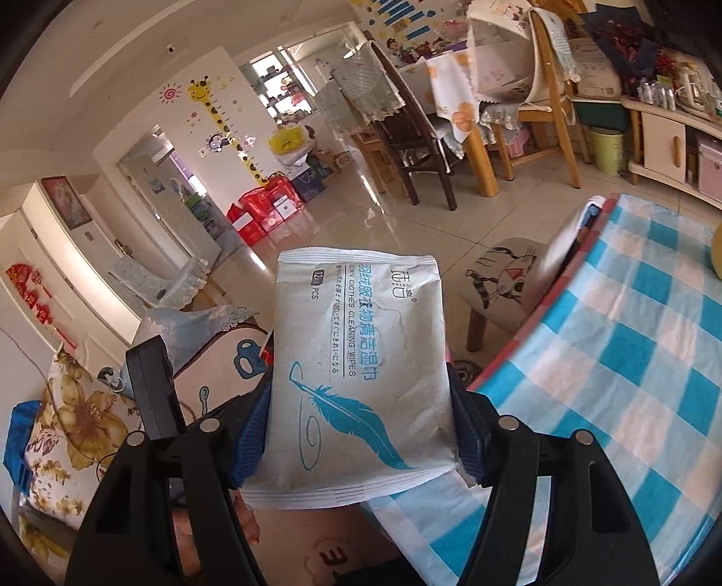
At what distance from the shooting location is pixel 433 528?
16.9 cm

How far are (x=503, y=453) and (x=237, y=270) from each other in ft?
9.23

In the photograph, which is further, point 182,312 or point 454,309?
point 454,309

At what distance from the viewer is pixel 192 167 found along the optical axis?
236.7 cm

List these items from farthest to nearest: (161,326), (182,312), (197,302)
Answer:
(197,302), (182,312), (161,326)

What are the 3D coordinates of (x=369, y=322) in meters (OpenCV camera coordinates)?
(0.003, 0.010, 0.116)

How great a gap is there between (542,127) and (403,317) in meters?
1.97

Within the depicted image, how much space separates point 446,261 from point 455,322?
0.34 meters

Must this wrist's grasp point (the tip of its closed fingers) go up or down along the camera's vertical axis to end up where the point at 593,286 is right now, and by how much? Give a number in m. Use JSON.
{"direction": "up", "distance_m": 0.051}

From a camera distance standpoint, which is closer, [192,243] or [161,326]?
[161,326]

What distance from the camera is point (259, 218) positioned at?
2.69 metres

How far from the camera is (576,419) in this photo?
172mm

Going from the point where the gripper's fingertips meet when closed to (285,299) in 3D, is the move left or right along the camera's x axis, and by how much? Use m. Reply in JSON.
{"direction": "left", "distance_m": 0.035}

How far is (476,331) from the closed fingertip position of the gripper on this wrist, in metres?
0.67

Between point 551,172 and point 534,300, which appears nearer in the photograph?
point 534,300

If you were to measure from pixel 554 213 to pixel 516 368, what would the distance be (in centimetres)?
110.9

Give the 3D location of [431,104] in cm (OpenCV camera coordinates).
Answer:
(31.3, -89.4, 102.3)

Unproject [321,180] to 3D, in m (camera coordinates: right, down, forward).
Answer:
(-0.484, -1.389, 3.042)

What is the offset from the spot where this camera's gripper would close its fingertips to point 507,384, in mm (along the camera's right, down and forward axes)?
(136, 45, 100)

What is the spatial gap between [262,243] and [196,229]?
1.30 meters

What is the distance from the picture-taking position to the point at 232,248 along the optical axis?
3.25m

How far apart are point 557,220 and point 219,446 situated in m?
1.29

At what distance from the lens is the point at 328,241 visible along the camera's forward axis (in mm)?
1898

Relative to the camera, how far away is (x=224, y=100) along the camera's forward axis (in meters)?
2.22

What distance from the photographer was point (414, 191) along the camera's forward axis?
1551 mm

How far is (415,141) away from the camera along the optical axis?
118.9cm

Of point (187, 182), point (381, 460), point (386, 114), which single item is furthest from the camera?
point (187, 182)
